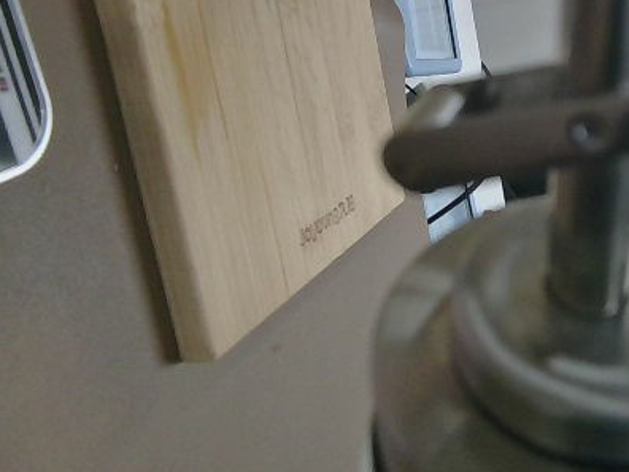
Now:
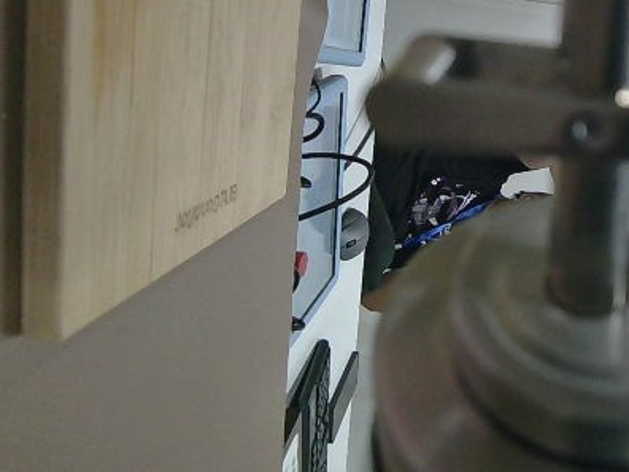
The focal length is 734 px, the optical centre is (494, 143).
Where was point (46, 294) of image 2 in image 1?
[193, 320]
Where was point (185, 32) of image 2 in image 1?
[261, 61]
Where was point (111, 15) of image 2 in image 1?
[187, 56]
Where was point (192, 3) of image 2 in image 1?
[262, 33]
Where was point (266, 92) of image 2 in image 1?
[358, 105]
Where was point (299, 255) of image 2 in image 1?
hidden
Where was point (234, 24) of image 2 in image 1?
[308, 45]
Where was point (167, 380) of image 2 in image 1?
[334, 389]
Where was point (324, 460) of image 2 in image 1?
hidden
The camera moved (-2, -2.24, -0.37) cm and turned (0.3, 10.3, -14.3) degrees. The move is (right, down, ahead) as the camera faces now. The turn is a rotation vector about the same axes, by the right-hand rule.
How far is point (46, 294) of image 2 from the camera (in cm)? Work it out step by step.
In image 1: (193, 320)
Lens distortion: small
Without the rotation = (193, 320) rotated by (-0.3, -10.3, 14.3) degrees = (-15, 237)
Disparity in x = -15 − 46 = -61 px
Pixels from centre = -15 − 494 = -509 px
Depth = (focal length × move right − pixels from centre × move ahead) / disparity = (734 × (-2) − (-509) × (-0.37)) / (-61) = (-1468 − 188.33) / (-61) = -1656.33 / (-61) = 27.2 cm
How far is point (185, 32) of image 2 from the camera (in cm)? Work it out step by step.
In image 1: (261, 61)
Lens distortion: small
Without the rotation = (261, 61) rotated by (-0.3, -10.3, 14.3) degrees = (137, -17)
Disparity in y = -17 − 32 = -49 px
Pixels from centre = -17 − 143 = -160 px
Depth = (focal length × move down − pixels from centre × move ahead) / disparity = (734 × (-2.24) − (-160) × (-0.37)) / (-49) = (-1644.16 − 59.2) / (-49) = -1703.36 / (-49) = 34.8 cm
